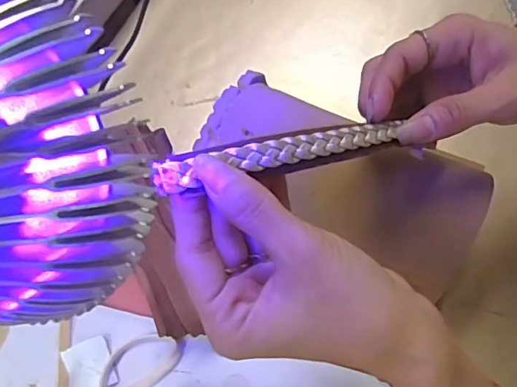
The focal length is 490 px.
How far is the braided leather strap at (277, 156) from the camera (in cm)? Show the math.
Endpoints: (152, 178), (400, 128)
Physical size: about 12.0 cm
Apparent size = sqrt((400 - 152)^2 + (178 - 128)^2) = 253 px
Depth = focal length * physical size / apparent size = 490 * 12.0 / 253 = 23.2 cm
